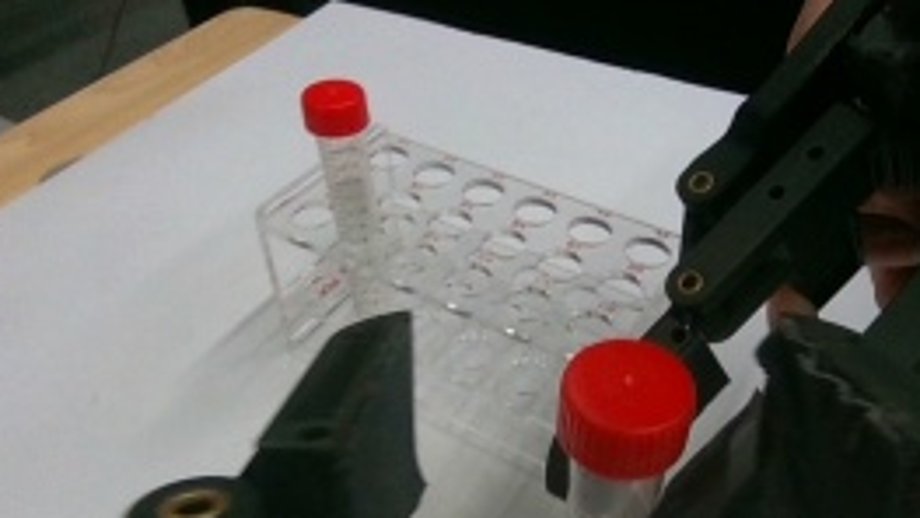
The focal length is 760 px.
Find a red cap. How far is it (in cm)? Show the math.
Position in the image: (627, 407)
Edges: (626, 341), (626, 477)
Apparent size = 477 − 341 = 136 px
True size ≈ 2.2 cm
Distance = focal length × true size ÷ apparent size = 760 × 2.2 ÷ 136 = 12.3 cm
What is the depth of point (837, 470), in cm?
7.9
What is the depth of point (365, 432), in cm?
8.1
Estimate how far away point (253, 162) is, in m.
0.440
